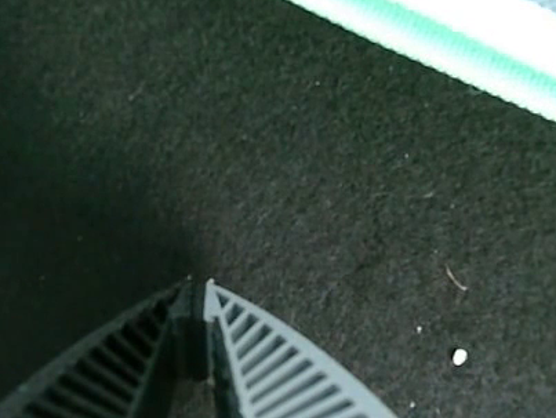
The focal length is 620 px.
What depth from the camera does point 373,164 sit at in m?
0.168

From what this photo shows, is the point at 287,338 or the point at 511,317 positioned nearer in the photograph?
the point at 287,338

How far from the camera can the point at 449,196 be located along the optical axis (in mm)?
169

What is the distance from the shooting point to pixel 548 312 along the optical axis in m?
0.170

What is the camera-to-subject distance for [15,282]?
0.525 feet

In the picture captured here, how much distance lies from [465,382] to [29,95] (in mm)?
138

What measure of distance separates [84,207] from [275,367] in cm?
8.1

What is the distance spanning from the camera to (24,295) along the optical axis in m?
0.160

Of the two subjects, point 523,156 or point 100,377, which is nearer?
point 100,377

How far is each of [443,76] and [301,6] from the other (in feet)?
0.141

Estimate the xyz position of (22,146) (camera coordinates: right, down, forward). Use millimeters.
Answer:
(-67, -16, 162)

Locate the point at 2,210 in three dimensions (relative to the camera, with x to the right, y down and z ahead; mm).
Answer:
(-72, 0, 161)

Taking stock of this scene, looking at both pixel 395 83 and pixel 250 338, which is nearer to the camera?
pixel 250 338

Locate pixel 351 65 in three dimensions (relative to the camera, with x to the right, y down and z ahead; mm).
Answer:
(20, -39, 169)

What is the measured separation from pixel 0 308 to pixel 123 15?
0.084 meters

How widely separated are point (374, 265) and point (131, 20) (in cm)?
9.2

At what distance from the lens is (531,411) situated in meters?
0.168

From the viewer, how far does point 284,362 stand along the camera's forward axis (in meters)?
0.106

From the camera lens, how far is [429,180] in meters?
0.169

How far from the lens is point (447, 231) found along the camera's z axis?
0.169 meters
